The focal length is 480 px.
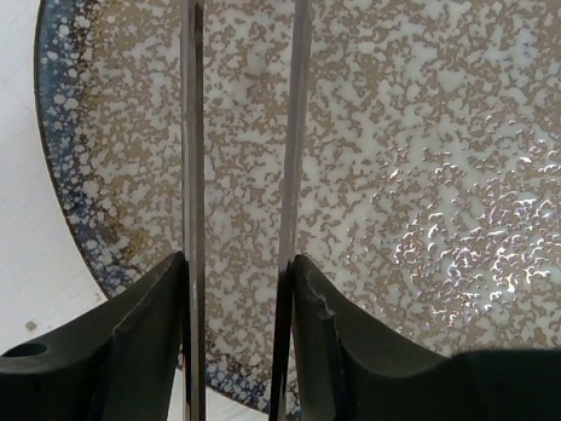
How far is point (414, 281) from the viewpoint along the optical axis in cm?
19.7

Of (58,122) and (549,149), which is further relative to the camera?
(58,122)

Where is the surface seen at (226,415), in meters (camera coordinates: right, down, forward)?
(-0.026, 0.100, 0.228)

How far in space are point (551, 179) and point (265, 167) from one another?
0.11 m

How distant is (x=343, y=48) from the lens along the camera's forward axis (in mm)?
189

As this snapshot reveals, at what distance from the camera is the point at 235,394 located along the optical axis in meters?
0.20

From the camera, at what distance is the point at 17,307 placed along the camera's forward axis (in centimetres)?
23.9

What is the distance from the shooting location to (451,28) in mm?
182

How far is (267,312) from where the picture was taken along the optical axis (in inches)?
8.20

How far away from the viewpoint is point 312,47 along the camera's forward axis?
19.1 cm

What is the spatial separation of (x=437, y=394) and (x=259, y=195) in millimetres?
165

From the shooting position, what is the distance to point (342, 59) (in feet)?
0.62

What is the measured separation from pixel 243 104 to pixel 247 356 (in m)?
0.11

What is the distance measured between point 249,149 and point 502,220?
4.12 inches

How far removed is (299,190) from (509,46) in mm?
96

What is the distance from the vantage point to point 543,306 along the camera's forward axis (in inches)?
7.38

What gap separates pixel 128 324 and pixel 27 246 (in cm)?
17.6

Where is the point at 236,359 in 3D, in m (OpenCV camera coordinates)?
(-0.020, 0.066, 0.207)

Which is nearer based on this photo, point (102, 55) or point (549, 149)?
point (549, 149)

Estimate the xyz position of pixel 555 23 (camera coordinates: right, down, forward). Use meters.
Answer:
(0.100, -0.068, 0.176)
